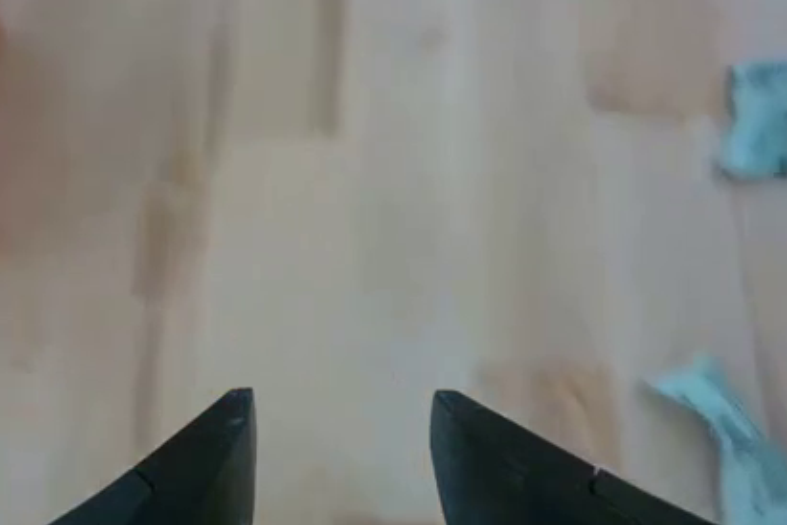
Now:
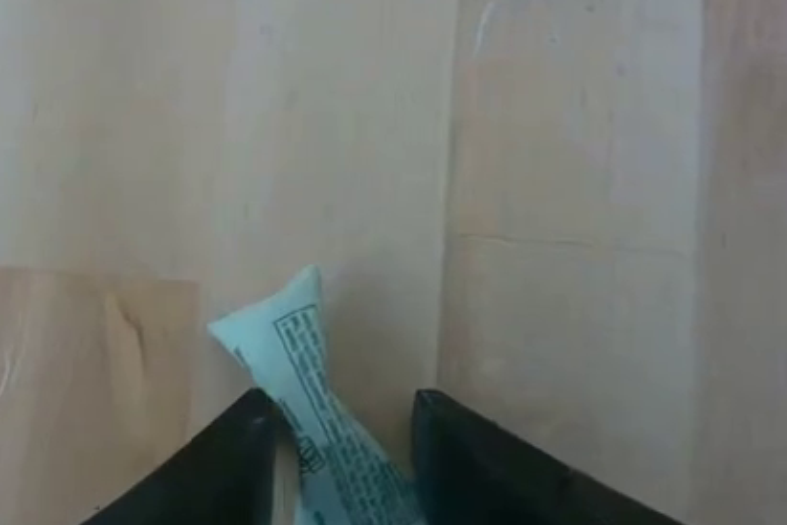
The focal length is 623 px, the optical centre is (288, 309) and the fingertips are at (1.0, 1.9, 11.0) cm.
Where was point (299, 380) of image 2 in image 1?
[730, 407]
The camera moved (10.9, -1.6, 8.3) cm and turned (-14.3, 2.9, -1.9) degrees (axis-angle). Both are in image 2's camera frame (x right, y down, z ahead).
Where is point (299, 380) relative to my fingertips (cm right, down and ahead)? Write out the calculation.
In image 1: (730, 407)
Lens distortion: small
Corrected for the turn = (730, 407) rotated by (14.3, -2.9, 1.9) degrees = (679, 263)
Disparity in x = 679 - 299 = 380 px
Pixels from centre = 679 - 288 = 391 px
Depth = (focal length * move right - pixels from centre * move ahead) / disparity = (623 * 10.9 - 391 * 8.3) / 380 = (6790.7 - 3245.3) / 380 = 3545.4 / 380 = 9.3 cm
Right of the camera = (x - centre x) * depth / focal length = (299 - 288) * 9.3 / 623 = 0.2 cm
Down from the camera = (y - centre y) * depth / focal length = (380 - 309) * 9.3 / 623 = 1.1 cm
Offset = (right, down, depth) - fingertips = (0.2, 1.1, 9.3) - (1.0, 1.9, 11.0) = (-0.8, -0.8, -1.7) cm
Would the fingertips close on that exact spot? maybe
